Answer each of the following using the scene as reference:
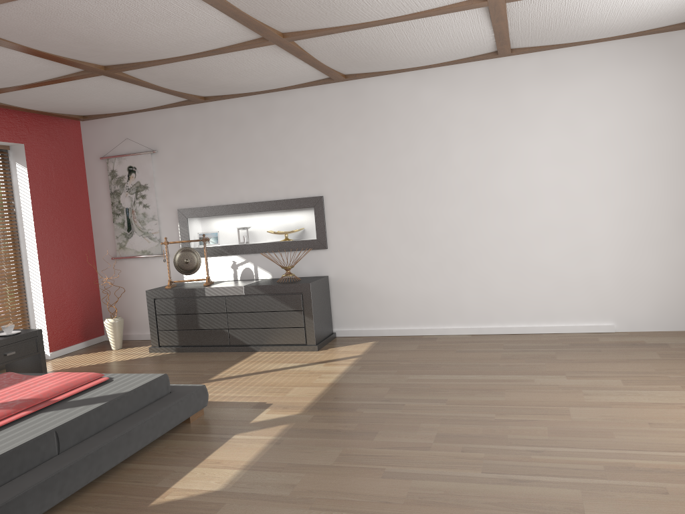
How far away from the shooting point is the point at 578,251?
506cm

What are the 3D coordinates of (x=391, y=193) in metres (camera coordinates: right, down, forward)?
(0.45, -0.58, 5.49)

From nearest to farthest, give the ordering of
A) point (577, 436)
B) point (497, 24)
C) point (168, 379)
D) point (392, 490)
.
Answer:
point (392, 490) → point (577, 436) → point (168, 379) → point (497, 24)

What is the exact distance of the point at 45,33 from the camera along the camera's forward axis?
10.9 ft

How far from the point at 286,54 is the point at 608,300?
3.31 m

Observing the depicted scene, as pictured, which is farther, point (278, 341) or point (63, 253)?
point (63, 253)

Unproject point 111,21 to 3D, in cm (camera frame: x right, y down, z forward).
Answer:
(-125, -127, 321)

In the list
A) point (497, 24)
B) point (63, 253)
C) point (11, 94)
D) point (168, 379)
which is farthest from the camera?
point (63, 253)

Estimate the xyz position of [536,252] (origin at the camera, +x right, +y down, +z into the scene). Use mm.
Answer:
(1684, -38, 5158)

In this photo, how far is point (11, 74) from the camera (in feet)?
13.5

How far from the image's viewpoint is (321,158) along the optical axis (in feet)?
18.5

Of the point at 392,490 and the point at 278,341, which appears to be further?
the point at 278,341

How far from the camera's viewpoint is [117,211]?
6.37 meters

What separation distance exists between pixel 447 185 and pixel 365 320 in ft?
4.89

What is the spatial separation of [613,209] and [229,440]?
142 inches

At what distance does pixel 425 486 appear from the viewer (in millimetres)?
2554

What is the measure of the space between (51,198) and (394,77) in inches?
142

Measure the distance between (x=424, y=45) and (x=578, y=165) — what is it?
1769mm

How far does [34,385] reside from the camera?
3.40 meters

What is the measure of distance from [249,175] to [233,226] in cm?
66

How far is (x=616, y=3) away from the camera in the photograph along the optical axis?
3630 mm

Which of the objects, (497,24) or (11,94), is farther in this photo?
(11,94)

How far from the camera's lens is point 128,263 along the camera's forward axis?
6412 mm
